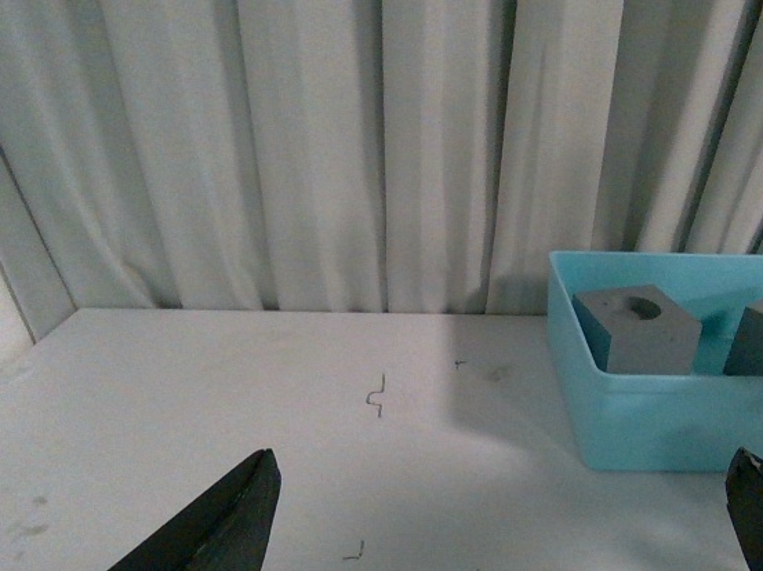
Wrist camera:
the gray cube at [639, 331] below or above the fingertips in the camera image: above
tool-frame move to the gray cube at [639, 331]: 17 cm to the right; 17 cm down; 35 cm forward
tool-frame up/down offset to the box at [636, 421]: 20 cm down
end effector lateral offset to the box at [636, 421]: 14 cm to the right
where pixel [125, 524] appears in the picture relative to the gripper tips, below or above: below
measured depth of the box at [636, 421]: 42 cm
